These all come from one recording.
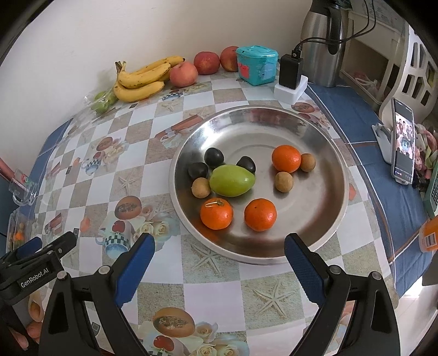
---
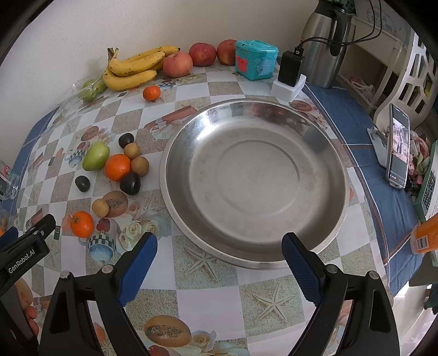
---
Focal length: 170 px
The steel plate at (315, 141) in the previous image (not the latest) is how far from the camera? approx. 22.0 cm
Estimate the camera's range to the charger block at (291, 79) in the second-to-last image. approx. 25.6 cm
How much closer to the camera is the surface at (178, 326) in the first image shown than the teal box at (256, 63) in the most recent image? 13.5 cm
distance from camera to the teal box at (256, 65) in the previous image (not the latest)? approx. 28.8 cm
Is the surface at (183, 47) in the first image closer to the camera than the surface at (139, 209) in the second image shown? nope
